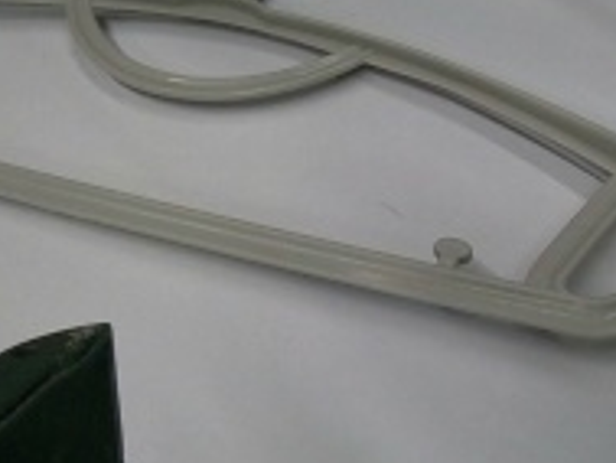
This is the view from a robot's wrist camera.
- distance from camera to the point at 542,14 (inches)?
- 10.1 inches.
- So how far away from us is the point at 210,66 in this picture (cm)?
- 26.1 centimetres.
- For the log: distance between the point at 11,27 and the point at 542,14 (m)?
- 0.202 metres.
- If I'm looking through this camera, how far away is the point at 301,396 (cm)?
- 17.6 centimetres.
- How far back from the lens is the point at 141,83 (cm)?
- 25.2 centimetres.
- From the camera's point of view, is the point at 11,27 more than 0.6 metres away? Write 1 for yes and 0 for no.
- 0
